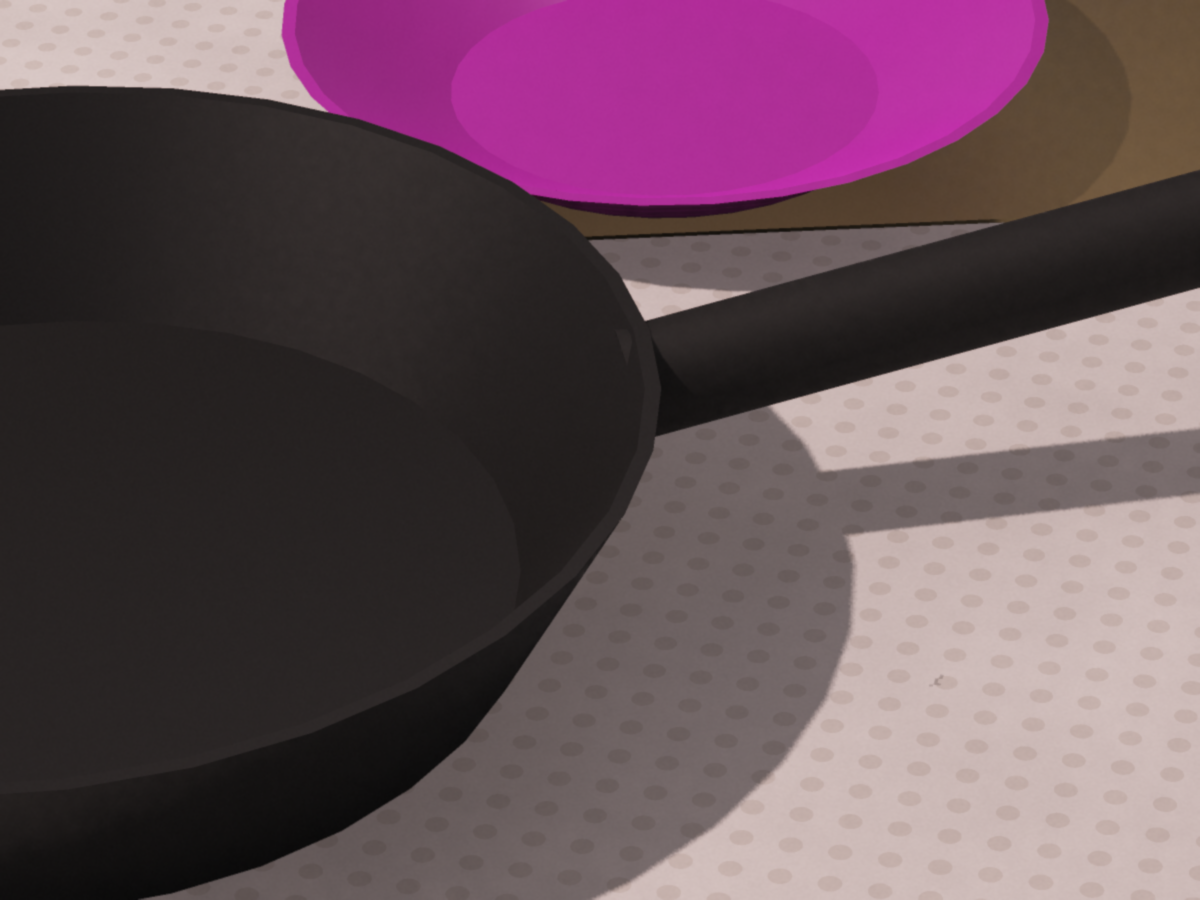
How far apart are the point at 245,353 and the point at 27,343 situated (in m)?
0.046

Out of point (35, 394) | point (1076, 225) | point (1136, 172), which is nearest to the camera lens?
point (1076, 225)

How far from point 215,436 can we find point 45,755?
107mm

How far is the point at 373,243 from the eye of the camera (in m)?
0.893

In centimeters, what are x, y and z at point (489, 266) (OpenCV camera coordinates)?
(-2.2, -3.7, 87.4)

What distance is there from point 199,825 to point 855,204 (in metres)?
0.273

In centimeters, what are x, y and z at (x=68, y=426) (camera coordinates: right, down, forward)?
(-10.7, -0.5, 87.9)

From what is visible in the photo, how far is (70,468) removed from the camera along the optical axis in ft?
2.842

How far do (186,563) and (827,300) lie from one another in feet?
0.435

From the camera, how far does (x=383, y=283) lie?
89.2 centimetres

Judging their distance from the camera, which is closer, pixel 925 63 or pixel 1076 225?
pixel 1076 225

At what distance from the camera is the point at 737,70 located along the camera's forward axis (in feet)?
3.271

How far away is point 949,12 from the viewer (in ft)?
3.276

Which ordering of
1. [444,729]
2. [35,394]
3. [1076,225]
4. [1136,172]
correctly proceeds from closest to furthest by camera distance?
[444,729] < [1076,225] < [35,394] < [1136,172]

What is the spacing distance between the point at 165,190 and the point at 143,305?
24mm

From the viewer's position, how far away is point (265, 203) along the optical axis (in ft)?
2.966

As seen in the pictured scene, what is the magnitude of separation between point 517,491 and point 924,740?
0.339ft

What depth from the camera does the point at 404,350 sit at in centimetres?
88.7

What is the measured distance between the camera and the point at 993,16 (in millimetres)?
987

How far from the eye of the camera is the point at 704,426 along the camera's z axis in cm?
88.3

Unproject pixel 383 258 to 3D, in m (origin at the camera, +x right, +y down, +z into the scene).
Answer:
(-0.044, -0.039, 0.892)

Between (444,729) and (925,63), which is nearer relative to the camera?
(444,729)
